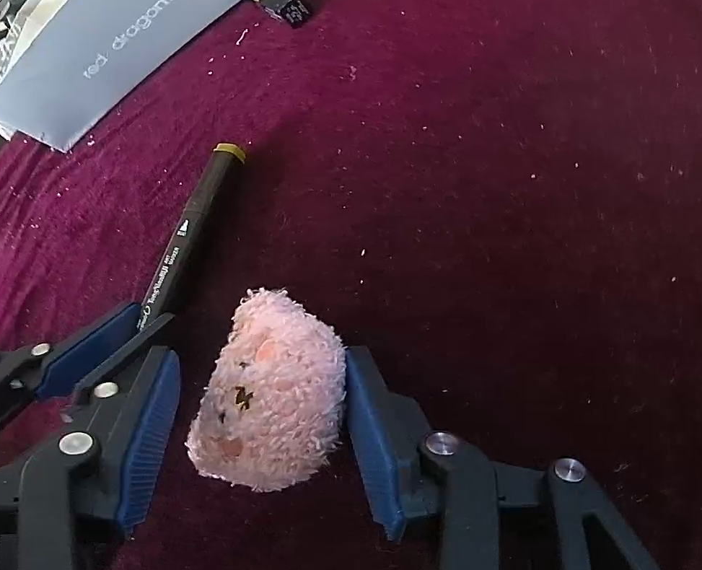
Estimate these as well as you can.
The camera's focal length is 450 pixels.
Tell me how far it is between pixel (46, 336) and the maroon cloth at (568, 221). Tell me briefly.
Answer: Looks like 0.276 m.
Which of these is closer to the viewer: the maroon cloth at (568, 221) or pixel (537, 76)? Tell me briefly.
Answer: That's the maroon cloth at (568, 221).
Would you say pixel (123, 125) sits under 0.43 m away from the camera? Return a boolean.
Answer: True
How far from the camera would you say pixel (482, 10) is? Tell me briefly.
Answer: Somewhere near 0.159 m.
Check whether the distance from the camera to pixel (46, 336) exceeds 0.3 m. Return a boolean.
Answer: False
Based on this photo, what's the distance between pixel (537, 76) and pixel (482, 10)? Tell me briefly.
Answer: ~0.050 m
